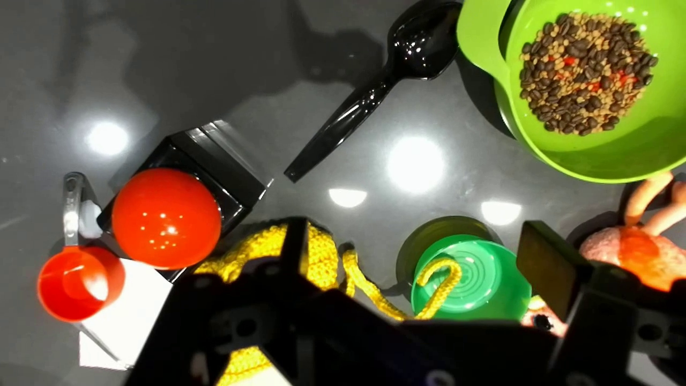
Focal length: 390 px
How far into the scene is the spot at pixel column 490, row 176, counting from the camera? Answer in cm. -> about 41.1 cm
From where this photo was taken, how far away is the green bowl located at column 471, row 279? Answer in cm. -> about 43.2 cm
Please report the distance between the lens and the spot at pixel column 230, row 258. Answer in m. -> about 0.375 m
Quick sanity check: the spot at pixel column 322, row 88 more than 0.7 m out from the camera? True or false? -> false
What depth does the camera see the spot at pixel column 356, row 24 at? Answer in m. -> about 0.371 m
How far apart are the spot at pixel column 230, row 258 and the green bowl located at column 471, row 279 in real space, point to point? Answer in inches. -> about 10.1 in
